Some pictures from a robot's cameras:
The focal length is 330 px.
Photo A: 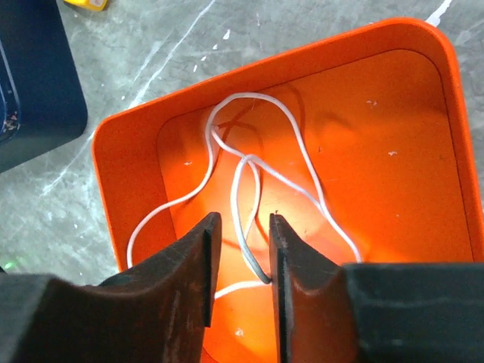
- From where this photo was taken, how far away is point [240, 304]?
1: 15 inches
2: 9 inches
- 2
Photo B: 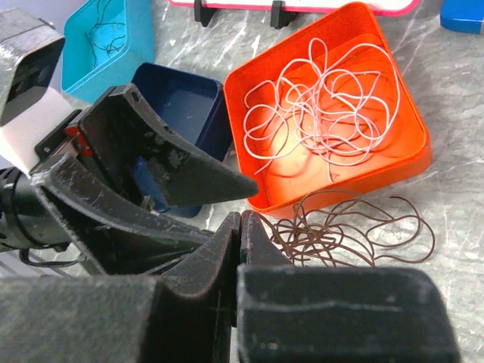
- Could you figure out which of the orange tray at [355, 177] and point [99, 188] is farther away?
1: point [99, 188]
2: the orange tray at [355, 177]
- 2
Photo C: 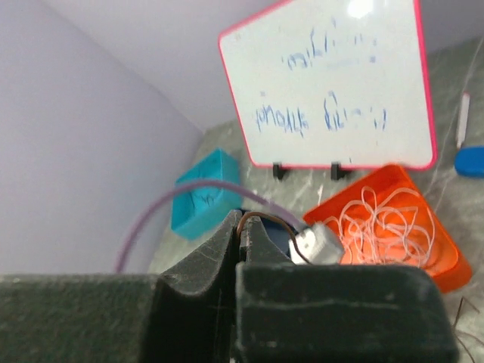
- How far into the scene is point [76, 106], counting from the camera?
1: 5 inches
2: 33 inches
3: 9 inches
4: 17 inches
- 2
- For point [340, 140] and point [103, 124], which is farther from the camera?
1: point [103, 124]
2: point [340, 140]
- 1
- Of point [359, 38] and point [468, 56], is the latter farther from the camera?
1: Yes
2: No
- 1
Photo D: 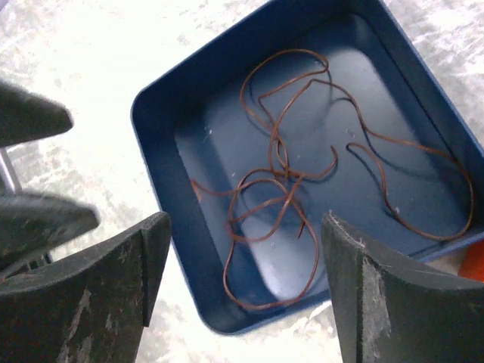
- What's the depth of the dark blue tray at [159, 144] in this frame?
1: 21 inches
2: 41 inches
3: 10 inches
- 3
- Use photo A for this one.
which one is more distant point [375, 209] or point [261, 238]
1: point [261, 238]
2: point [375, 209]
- 1
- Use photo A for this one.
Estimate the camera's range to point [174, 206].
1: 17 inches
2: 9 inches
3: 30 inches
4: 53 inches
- 2
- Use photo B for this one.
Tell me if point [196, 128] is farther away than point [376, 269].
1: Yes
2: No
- 1
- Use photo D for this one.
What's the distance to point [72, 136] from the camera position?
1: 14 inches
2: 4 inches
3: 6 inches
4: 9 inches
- 1
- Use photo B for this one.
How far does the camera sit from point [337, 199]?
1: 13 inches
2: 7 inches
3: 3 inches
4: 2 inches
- 1
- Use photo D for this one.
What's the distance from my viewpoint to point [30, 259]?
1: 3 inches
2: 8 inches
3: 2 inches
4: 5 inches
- 4
